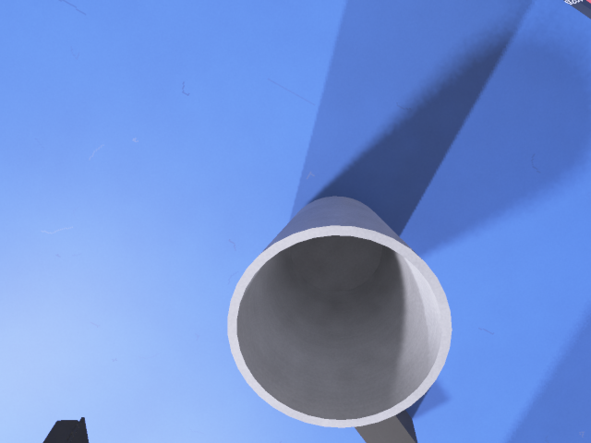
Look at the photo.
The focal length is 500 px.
> Find the depth of the spot at pixel (388, 403). (Unit: centimetres)
16.5 centimetres.
> Which is at a greater distance from the camera, the cup at (339, 318) or the spot at pixel (214, 403)?
The spot at pixel (214, 403).
> Looking at this photo, what's the depth of the spot at pixel (424, 255)? (Unit: centimetres)
23.6 centimetres.
